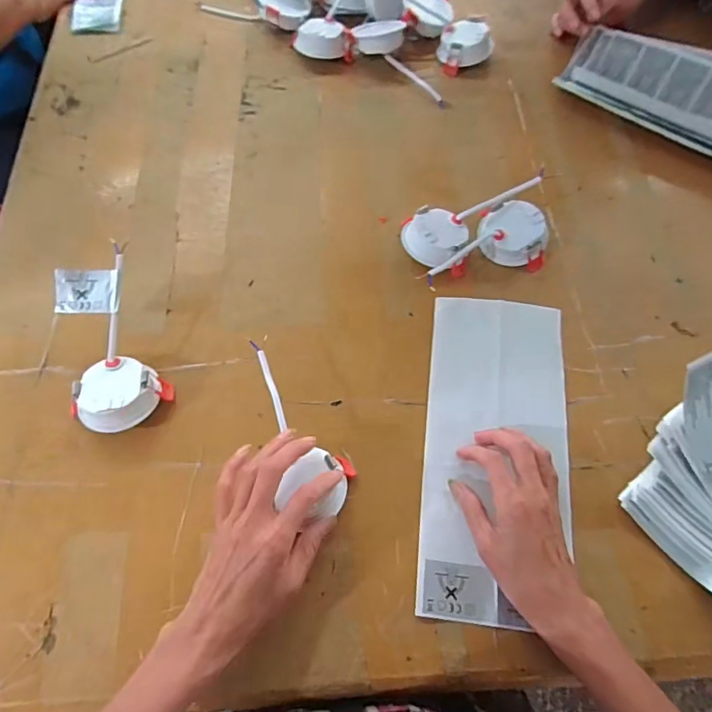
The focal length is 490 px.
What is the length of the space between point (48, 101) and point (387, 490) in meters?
0.634

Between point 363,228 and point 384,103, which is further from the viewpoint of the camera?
point 384,103

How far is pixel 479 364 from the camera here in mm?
476

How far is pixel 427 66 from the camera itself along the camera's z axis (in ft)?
2.221

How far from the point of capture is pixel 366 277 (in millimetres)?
518

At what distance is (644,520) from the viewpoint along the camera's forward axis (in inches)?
16.36

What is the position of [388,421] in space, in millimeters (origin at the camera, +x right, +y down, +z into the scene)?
(30, 61, 453)

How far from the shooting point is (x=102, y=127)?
0.603 m

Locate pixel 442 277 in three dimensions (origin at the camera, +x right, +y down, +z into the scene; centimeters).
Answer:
(9.2, -8.3, 51.6)

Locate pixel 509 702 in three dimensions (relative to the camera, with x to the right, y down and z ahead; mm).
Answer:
(149, 337, 475)

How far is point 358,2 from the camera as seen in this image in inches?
26.02

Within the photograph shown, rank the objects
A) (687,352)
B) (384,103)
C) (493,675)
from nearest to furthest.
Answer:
(493,675)
(687,352)
(384,103)

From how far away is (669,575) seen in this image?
401 millimetres

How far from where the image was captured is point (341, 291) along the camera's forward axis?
51.2 centimetres

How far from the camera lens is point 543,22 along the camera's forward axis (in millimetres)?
717

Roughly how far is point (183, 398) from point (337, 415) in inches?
5.78

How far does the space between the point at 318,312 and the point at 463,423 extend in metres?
0.182

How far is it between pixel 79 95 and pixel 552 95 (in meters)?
0.605

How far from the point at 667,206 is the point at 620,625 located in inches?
17.73

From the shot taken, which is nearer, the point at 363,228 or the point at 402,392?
the point at 402,392

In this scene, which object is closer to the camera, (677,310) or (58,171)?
(677,310)

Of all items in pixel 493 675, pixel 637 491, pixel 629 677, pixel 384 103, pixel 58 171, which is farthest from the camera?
pixel 384 103

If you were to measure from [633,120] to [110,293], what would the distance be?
2.090ft
